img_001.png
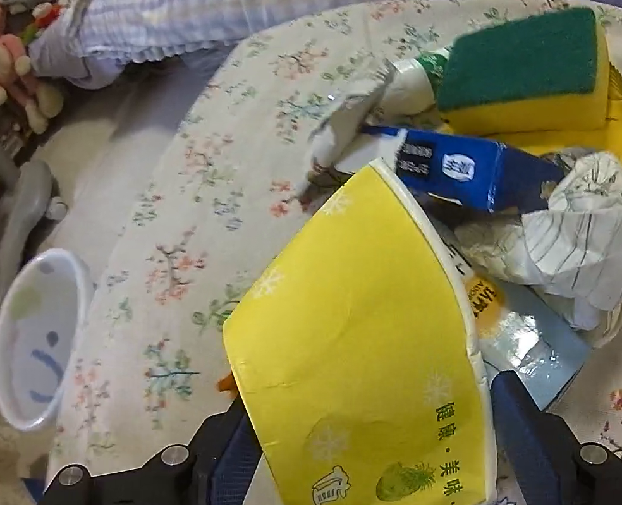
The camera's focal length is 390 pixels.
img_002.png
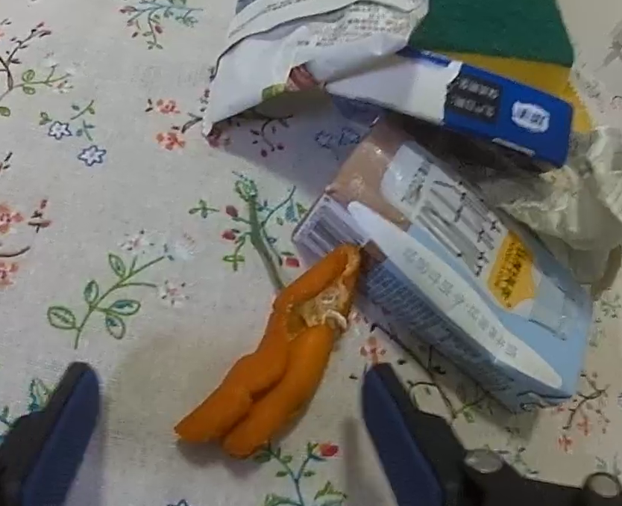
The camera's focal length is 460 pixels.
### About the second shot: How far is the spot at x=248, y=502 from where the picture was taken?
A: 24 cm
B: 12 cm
B

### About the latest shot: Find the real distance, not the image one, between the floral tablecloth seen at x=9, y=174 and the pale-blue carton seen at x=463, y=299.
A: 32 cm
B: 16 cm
B

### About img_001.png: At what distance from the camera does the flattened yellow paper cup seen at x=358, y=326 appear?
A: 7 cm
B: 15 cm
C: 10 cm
C

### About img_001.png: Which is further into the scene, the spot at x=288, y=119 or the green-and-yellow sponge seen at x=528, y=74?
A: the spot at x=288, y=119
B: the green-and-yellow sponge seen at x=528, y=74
A

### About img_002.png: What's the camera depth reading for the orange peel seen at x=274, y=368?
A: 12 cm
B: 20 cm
A

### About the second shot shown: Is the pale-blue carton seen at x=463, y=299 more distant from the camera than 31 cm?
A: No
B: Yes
A

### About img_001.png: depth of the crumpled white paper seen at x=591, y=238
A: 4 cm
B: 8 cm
B

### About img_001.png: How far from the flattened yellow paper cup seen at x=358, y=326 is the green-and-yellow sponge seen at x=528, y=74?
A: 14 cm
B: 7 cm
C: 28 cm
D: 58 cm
A

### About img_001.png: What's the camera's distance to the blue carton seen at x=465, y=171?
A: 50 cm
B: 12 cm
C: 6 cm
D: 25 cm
B

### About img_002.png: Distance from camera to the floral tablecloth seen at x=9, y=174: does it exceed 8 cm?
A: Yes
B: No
A

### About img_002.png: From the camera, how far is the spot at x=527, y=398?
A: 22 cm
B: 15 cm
B

